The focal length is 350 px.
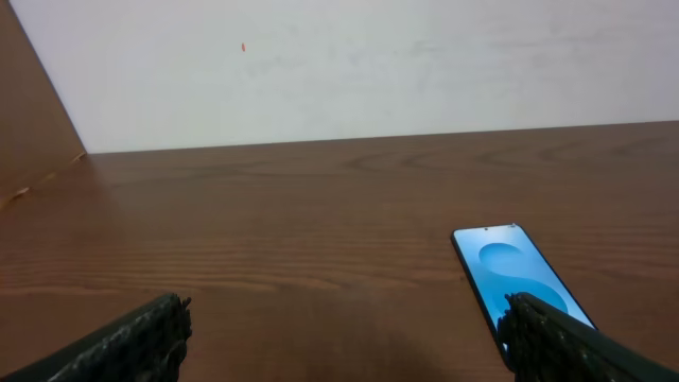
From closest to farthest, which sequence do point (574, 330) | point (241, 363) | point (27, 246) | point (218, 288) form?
1. point (574, 330)
2. point (241, 363)
3. point (218, 288)
4. point (27, 246)

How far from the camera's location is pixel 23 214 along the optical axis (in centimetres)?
48.1

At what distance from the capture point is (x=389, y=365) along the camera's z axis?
0.829ft

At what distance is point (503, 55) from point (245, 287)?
509 mm

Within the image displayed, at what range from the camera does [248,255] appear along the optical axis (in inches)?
14.60

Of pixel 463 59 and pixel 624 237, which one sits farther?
pixel 463 59

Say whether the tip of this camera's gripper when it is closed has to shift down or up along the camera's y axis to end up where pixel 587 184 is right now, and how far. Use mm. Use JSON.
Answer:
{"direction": "up", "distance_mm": 43}

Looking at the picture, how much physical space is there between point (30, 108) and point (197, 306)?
1.671 ft

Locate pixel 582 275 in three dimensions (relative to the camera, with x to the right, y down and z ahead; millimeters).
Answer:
(219, 76, 311)

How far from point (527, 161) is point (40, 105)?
78.8 centimetres

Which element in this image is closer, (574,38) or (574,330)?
(574,330)

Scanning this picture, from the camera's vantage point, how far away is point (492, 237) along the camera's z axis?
347mm

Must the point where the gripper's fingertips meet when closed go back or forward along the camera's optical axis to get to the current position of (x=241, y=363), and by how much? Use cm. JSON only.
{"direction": "forward", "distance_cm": 16.9}

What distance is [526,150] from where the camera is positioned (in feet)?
1.74

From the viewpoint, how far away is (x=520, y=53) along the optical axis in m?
0.54

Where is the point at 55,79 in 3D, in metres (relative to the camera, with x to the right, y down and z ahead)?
(-0.495, -0.194, 0.588)

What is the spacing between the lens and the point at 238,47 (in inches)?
21.72

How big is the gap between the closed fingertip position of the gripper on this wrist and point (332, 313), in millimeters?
214

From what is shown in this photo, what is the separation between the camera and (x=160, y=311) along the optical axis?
0.284ft

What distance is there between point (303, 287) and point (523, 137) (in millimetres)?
456

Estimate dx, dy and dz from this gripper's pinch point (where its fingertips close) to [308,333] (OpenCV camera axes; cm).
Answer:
(-2.7, 8.3, 18.7)

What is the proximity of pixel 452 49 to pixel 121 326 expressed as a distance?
573 millimetres

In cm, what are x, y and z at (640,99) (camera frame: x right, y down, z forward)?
(49.8, -15.4, 56.9)

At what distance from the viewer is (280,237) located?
1.291 ft

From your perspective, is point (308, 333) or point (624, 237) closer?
point (308, 333)

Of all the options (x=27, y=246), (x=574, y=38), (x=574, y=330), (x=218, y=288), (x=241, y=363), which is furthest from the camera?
(x=574, y=38)

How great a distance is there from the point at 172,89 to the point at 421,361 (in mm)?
572
